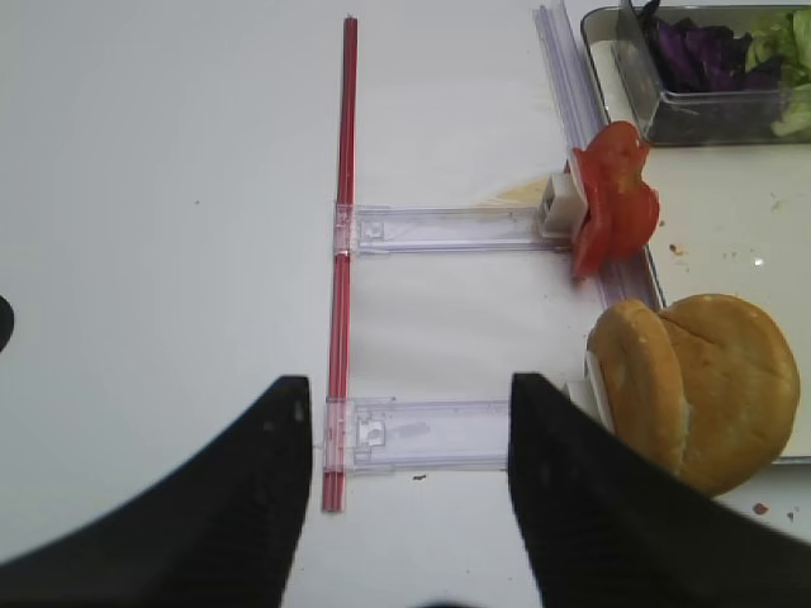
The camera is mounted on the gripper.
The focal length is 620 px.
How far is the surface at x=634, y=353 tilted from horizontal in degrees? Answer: 85°.
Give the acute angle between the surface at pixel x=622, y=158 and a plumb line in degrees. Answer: 46°.
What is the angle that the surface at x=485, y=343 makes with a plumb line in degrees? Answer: 90°.
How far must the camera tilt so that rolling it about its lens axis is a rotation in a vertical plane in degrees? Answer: 60°.
